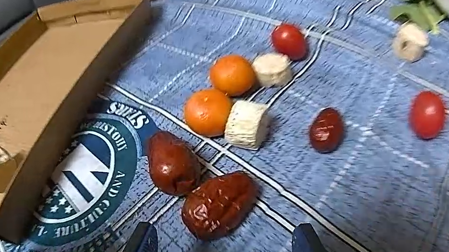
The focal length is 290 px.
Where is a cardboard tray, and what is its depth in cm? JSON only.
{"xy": [35, 92], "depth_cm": 26.7}
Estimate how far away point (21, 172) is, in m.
0.168
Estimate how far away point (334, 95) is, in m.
0.205
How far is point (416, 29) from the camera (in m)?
0.206
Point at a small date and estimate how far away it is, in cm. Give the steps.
Location: (326, 131)
Edges: (312, 121), (343, 141)
Span in the image = sqrt((343 - 312)**2 + (141 - 121)**2) = 37 px
Physical span ~ 2.3 cm
Depth = focal length * physical span / span in the image = 290 * 2.3 / 37 = 18.0 cm
